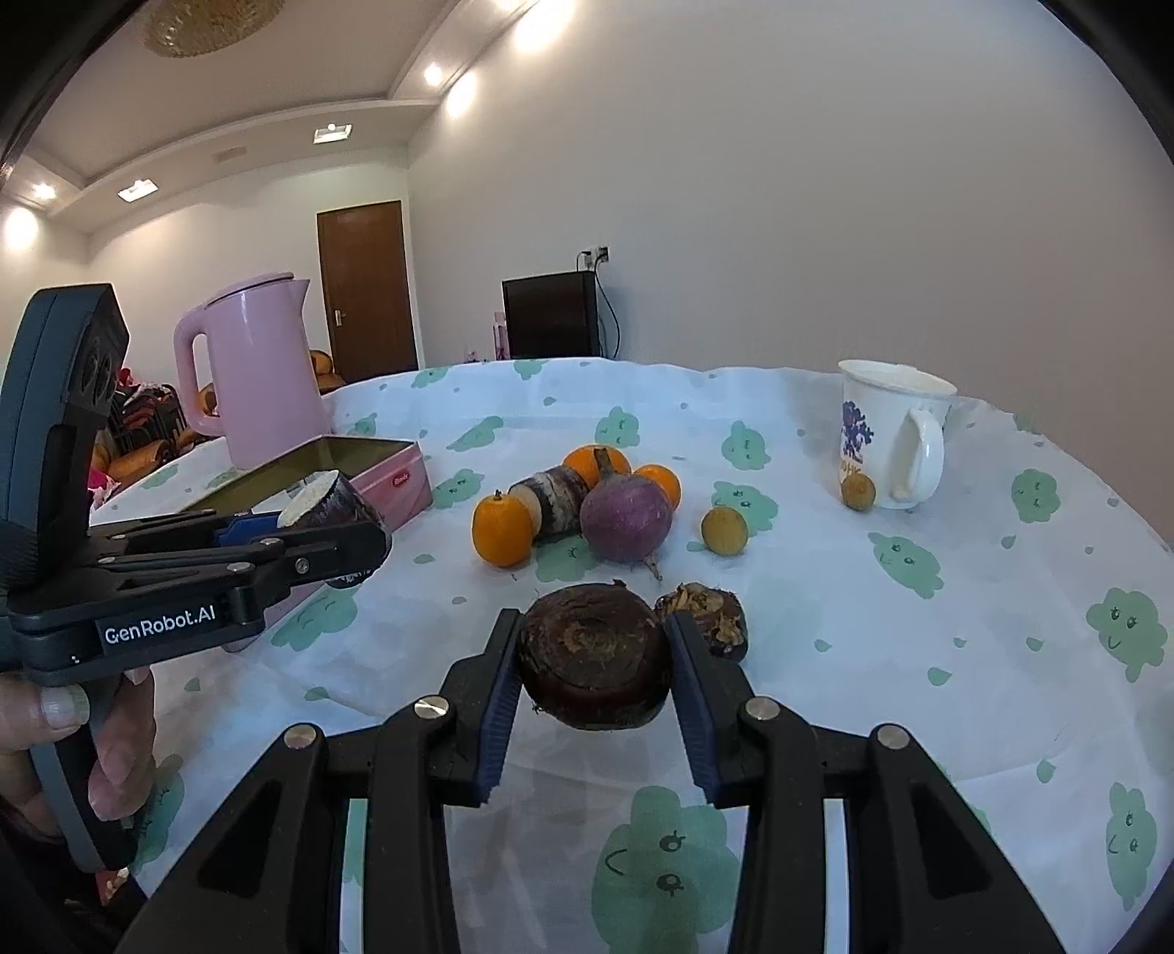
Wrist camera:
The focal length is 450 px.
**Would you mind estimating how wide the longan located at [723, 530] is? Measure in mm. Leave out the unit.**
29

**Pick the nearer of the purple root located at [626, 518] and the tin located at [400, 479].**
purple root

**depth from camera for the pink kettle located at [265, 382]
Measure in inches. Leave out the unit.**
15.4

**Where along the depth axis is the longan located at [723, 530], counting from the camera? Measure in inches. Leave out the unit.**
9.7

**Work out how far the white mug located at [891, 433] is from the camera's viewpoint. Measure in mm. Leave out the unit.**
261

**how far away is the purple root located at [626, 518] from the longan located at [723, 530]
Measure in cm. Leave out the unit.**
5.9

